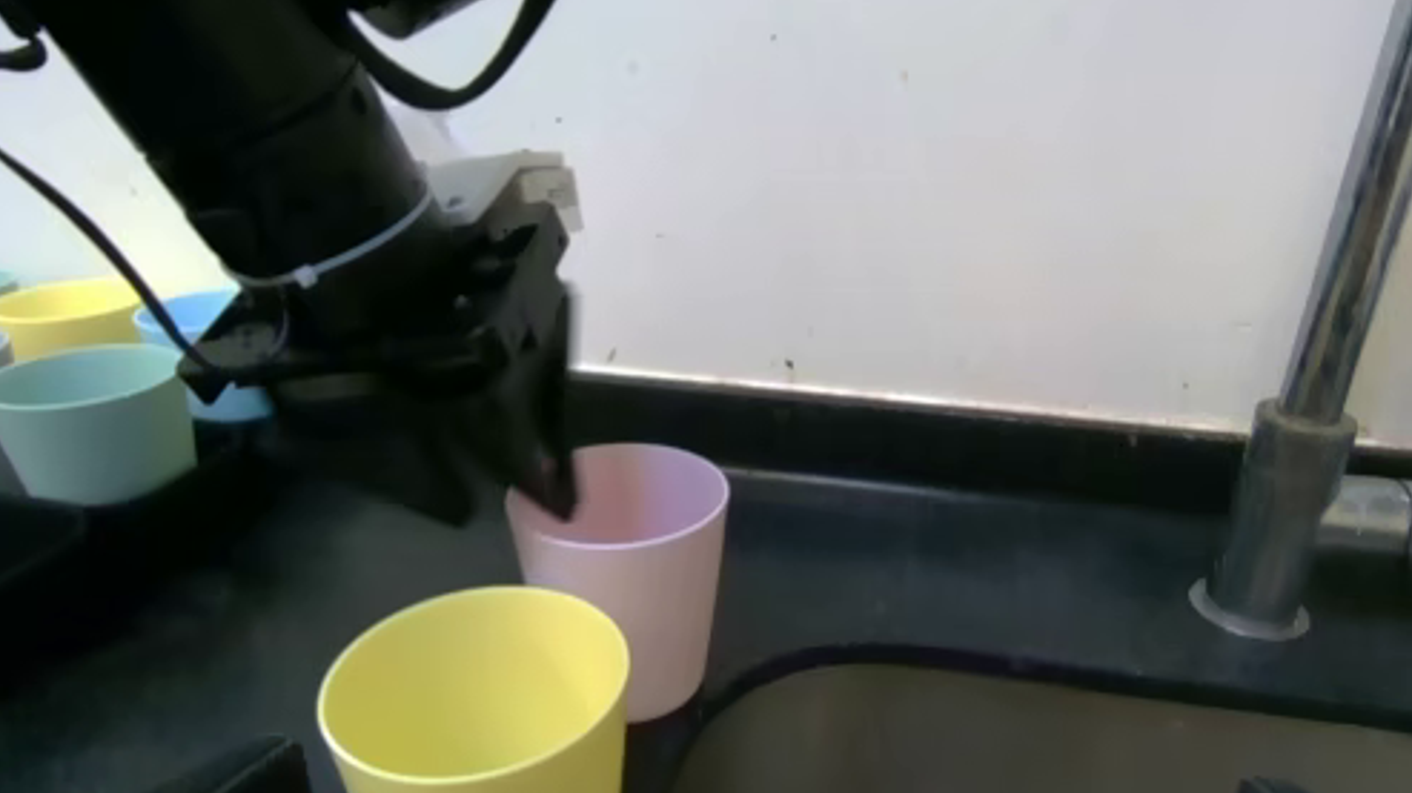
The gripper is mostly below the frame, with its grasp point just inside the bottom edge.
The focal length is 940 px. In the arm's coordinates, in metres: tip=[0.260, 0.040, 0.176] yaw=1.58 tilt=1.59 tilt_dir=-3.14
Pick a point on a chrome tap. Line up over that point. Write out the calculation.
Chrome tap: at (1370, 296)
Going straight down, the gripper lands: below the picture
Error right in the picture: about 0.224 m
Error up in the picture: about 0.272 m
Picture right, in the arm's axes = (cos(yaw), sin(yaw)) = (cos(1.58), sin(1.58)) = (-0.009, 1.000)
Picture up, in the arm's axes = (-sin(yaw), cos(yaw)) = (-1.000, -0.009)
Move = error right * picture right + error up * picture up = 0.224 * (-0.009, 1.000) + 0.272 * (-1.000, -0.009) = (-0.274, 0.222) m
New position = tip + move = (0.260, 0.040) + (-0.274, 0.222) = (-0.014, 0.262) m
Distance to move = sqrt((-0.274)^2 + 0.222^2) = 0.353 m
Lined up before the move (within 0.02 m)? 0.353 >= 0.02, so no
